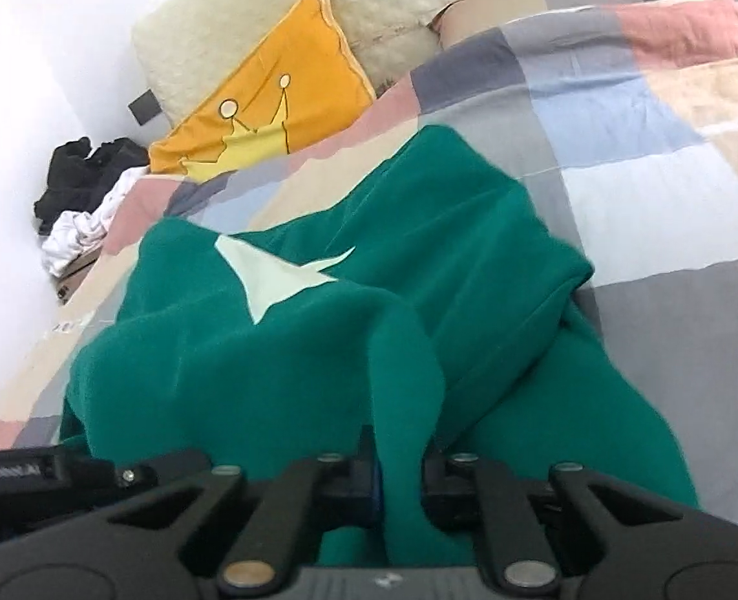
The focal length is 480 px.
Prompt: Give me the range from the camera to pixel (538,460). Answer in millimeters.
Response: Around 181 millimeters.

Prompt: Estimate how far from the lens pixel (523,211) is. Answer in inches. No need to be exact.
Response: Looks like 11 inches.

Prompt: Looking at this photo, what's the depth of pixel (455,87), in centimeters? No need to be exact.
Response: Somewhere near 66 centimeters.

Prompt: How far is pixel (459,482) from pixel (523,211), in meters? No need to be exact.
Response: That's roughly 0.22 meters.

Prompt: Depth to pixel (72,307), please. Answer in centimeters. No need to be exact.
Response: It's about 83 centimeters away.

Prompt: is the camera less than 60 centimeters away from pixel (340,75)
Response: No.

